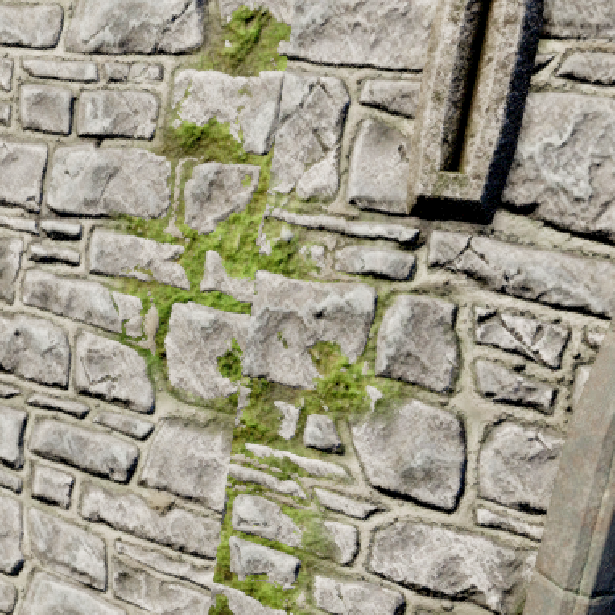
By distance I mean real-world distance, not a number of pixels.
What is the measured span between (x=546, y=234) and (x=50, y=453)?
4.36 m

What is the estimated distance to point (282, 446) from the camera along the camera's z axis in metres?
3.70

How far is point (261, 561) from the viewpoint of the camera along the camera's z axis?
3763 mm

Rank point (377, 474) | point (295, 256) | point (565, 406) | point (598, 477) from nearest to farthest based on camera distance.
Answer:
point (598, 477) → point (565, 406) → point (377, 474) → point (295, 256)

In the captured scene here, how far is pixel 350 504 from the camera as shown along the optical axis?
349 cm

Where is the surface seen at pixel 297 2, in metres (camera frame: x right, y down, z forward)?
(-0.04, -2.00, 3.70)

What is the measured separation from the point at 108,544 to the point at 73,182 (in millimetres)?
3022

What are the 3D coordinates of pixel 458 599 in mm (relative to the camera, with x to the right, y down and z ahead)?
(1009, 1956, 3168)

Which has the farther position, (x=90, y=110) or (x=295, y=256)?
(x=90, y=110)

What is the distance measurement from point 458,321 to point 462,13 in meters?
1.78

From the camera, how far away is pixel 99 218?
14.5 ft

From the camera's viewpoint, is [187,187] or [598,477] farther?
[187,187]

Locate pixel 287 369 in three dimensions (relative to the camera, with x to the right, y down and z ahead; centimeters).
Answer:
(-13, 46, 370)

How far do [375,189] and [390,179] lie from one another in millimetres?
111

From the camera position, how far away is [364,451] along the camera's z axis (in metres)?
3.45

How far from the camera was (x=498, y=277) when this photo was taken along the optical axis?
3.12 m

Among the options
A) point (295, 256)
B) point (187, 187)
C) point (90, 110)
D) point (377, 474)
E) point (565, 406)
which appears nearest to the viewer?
point (565, 406)

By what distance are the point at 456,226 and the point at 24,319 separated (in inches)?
147

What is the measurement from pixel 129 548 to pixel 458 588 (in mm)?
2735

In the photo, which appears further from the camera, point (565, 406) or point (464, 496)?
point (464, 496)

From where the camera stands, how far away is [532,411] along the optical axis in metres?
3.02

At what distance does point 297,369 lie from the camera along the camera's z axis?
3.67 m

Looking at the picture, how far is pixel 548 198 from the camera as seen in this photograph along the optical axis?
3023 mm
